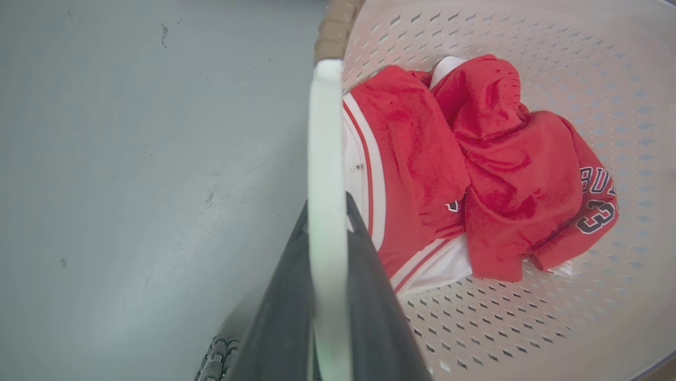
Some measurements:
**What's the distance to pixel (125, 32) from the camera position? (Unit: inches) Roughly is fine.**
roughly 16 in

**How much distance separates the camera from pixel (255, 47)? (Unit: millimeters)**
roughly 442 mm

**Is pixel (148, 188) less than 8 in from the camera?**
no

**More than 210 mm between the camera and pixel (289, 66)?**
yes

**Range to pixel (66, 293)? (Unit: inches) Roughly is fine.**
roughly 15 in

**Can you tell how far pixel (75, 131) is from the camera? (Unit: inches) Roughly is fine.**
roughly 15 in

